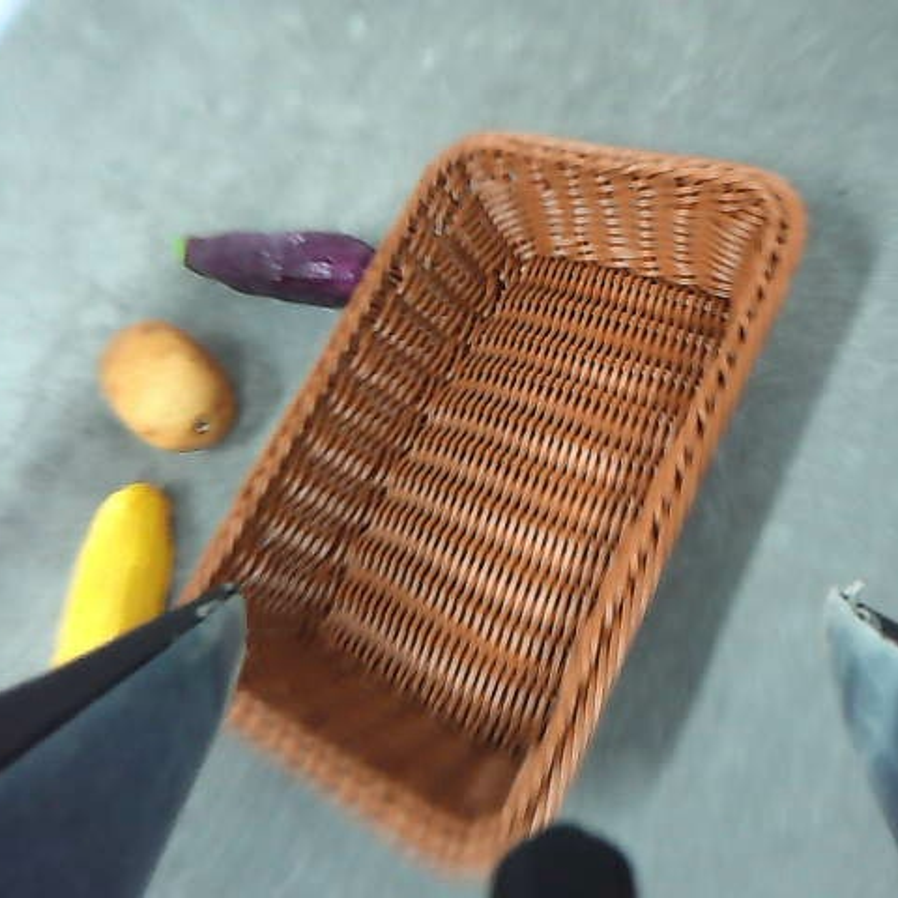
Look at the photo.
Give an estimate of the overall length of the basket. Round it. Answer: 29 centimetres
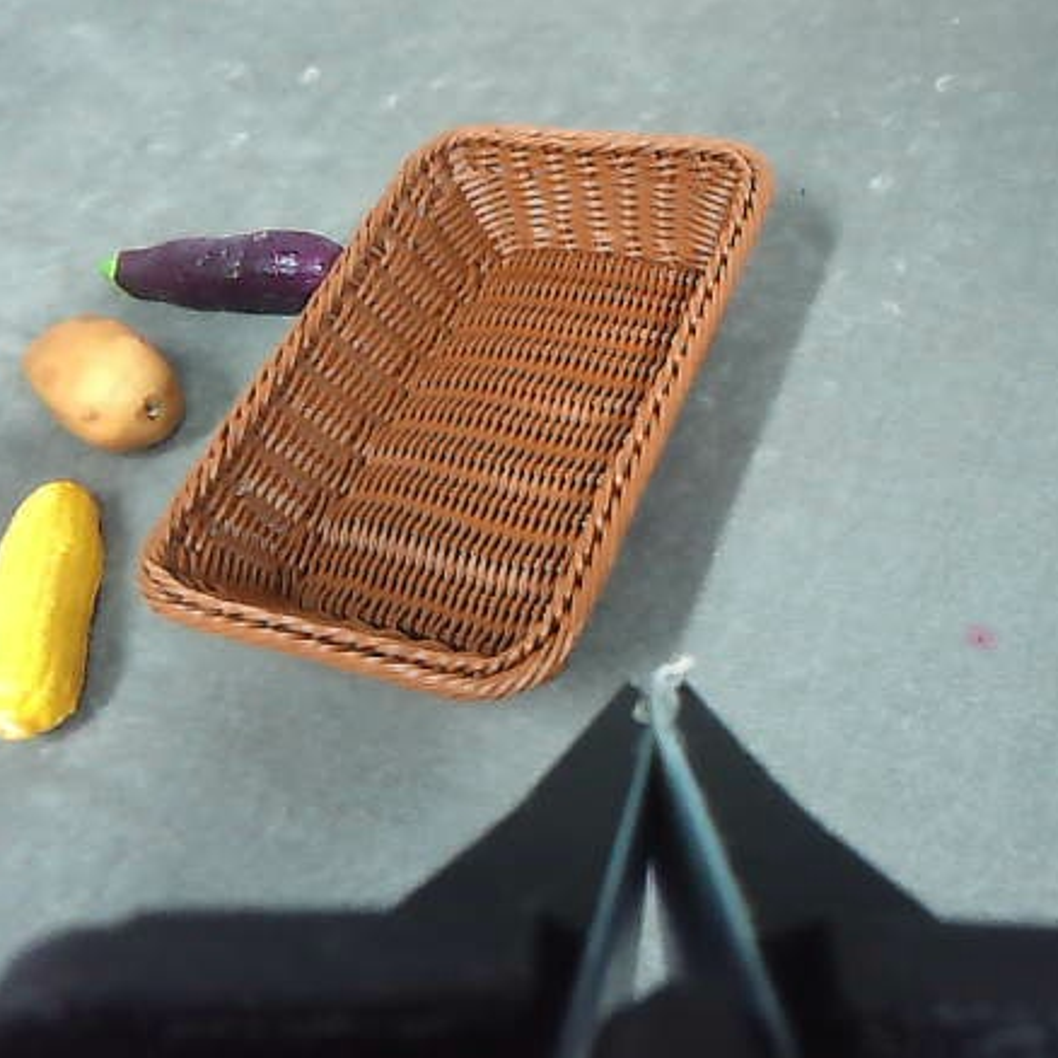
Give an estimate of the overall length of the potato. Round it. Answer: 8 centimetres
